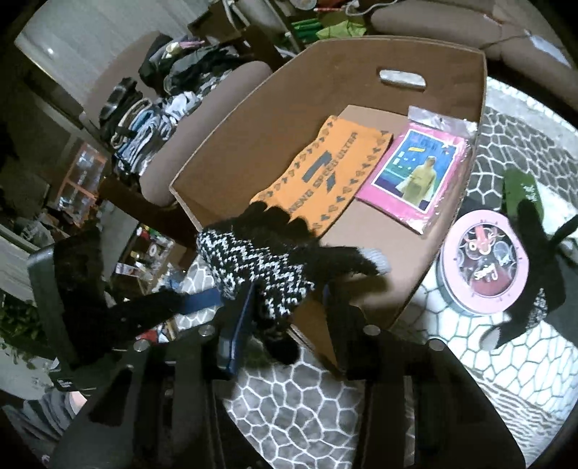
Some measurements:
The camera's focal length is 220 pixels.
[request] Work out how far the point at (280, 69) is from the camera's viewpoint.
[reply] 25.8 cm
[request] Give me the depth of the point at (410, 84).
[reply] 23.7 cm
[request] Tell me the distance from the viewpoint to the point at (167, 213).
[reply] 74.9 cm
